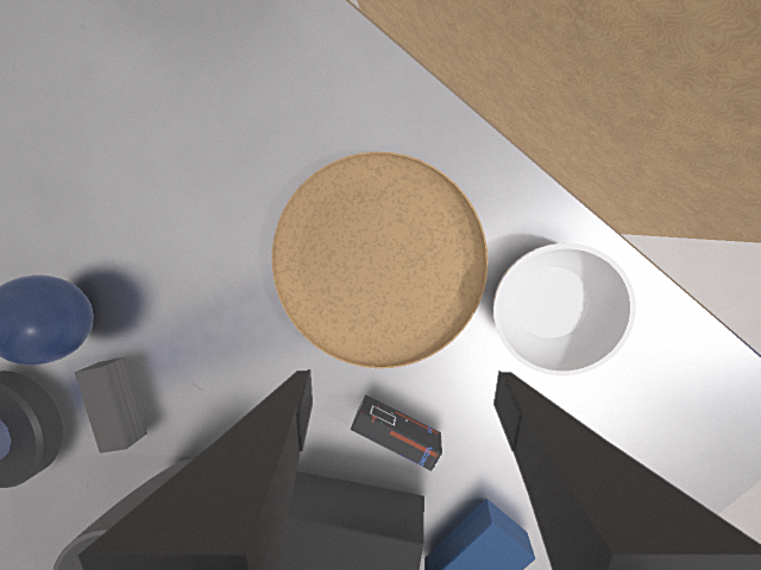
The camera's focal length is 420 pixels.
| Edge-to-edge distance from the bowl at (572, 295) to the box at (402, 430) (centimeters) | 7.7 |
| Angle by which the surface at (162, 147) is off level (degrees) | 0 |
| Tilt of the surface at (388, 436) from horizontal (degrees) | 1 |
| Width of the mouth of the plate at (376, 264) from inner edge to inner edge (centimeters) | 13.8 |
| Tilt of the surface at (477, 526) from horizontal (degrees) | 89 |
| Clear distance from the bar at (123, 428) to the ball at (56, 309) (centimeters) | 1.3 |
